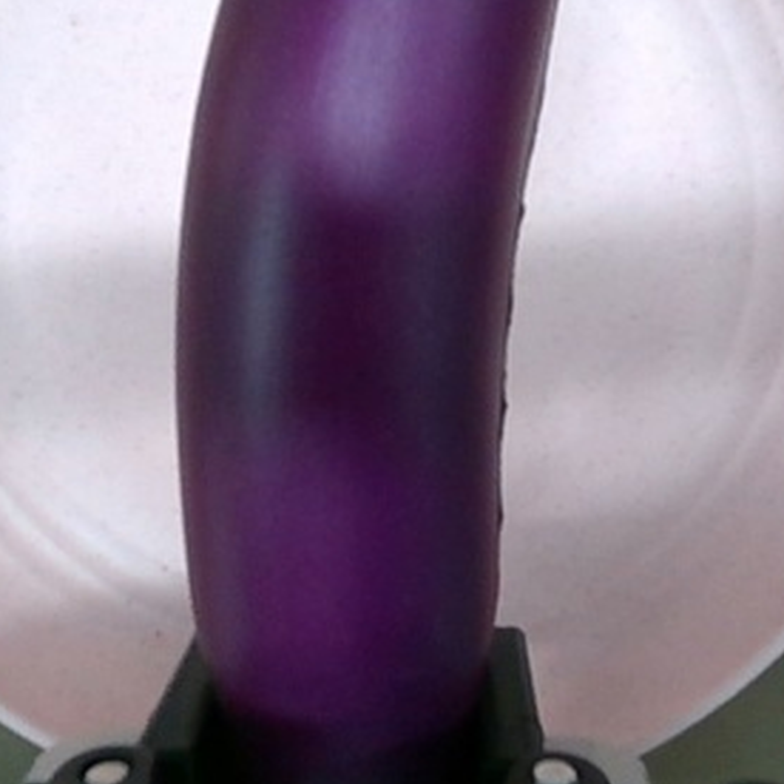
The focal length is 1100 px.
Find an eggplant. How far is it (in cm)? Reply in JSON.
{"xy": [370, 95], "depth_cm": 10.3}
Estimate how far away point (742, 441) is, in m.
0.185
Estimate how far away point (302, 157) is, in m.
0.103
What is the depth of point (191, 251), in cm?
11.3
